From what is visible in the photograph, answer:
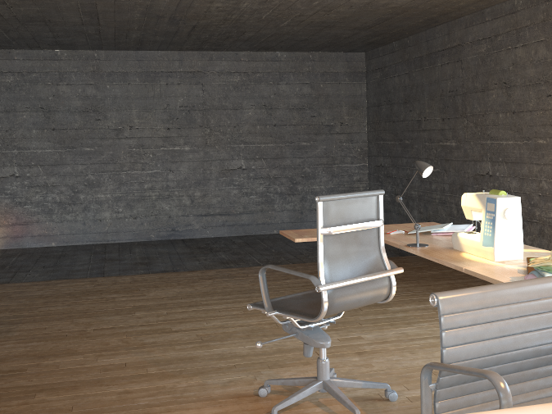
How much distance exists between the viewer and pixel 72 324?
5.25 meters

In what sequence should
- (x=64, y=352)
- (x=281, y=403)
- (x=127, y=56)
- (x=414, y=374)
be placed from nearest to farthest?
1. (x=281, y=403)
2. (x=414, y=374)
3. (x=64, y=352)
4. (x=127, y=56)

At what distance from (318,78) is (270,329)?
608 cm

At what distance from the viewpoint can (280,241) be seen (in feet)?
31.5

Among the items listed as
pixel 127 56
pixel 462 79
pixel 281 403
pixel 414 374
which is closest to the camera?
pixel 281 403

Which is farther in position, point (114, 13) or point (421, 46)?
point (421, 46)

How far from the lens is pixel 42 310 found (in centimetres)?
571

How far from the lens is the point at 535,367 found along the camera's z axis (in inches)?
80.3

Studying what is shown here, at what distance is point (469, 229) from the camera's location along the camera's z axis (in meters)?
3.87

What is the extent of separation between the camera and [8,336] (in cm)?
497

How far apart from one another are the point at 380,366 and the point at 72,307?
8.93 feet

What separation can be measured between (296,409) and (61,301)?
3.11 m

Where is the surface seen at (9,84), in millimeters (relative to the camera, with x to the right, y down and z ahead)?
(-3483, -1599, 9473)

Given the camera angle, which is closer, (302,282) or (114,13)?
(302,282)

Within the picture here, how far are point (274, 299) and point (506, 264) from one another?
3.85ft

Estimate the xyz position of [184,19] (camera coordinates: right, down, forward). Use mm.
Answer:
(-939, -1920, 7298)

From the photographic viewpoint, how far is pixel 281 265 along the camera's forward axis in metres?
7.36

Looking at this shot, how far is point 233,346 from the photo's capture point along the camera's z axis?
456cm

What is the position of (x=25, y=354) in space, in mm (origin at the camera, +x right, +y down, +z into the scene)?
(-1506, 879, 4544)

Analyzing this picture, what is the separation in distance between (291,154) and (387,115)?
1.53 m

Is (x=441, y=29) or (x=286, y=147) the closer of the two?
(x=441, y=29)

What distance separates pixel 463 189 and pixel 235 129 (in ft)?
12.1

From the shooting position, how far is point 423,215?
345 inches
